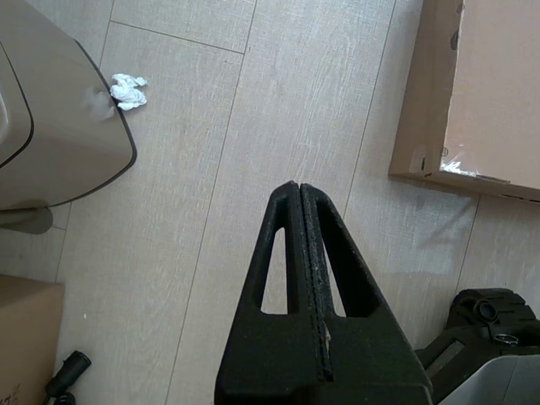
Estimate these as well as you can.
ok so the surface at (316, 133) and the shoebox at pixel (537, 93), which one is further away from the camera in this shot
=> The surface at (316, 133)
please estimate depth for the surface at (456, 393)
(Unit: centimetres)
=> 37.5 cm
how far is it the surface at (122, 272) to the shoebox at pixel (537, 93)
(Unit: centimetres)
=> 63.1 cm
Give me the depth of the surface at (386, 92). (Unit: centimetres)
=> 64.1 cm
